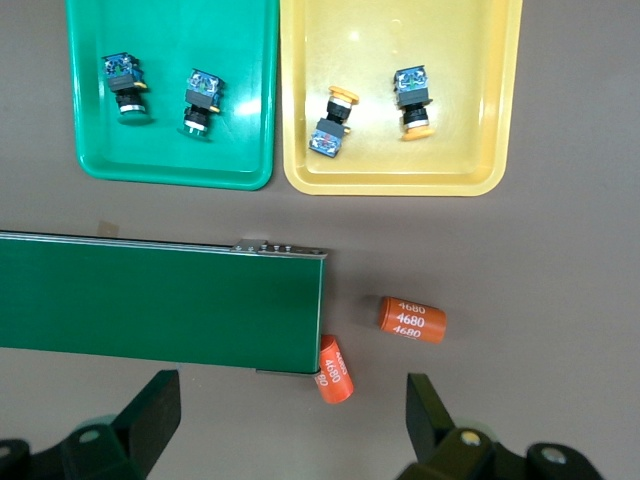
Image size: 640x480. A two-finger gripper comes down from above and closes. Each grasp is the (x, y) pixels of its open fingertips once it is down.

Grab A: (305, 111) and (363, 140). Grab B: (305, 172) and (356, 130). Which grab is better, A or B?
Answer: A

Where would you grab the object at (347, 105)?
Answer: [[313, 115], [357, 133]]

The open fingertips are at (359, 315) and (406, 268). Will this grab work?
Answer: No

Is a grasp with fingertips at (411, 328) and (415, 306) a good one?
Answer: No

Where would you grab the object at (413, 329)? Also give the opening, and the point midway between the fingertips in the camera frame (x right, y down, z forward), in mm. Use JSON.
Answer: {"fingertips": [[385, 337], [432, 292]], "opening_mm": 89, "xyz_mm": [116, 100, 525]}

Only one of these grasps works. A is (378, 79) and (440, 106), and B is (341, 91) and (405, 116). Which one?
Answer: A

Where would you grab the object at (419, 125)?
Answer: [[388, 109], [436, 99]]

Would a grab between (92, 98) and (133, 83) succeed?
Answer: No

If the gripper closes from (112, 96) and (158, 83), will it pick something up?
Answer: Yes

